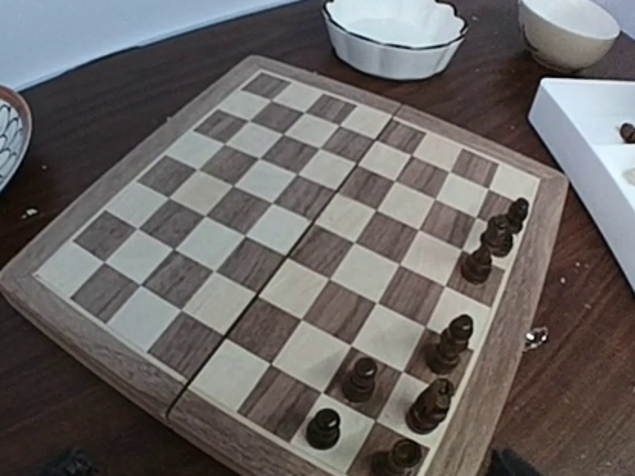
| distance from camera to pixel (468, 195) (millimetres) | 337 |
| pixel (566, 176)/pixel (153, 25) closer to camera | pixel (566, 176) |
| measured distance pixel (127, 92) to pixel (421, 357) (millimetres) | 344 |
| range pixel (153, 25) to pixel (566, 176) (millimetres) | 439 |
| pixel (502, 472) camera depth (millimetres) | 89 |
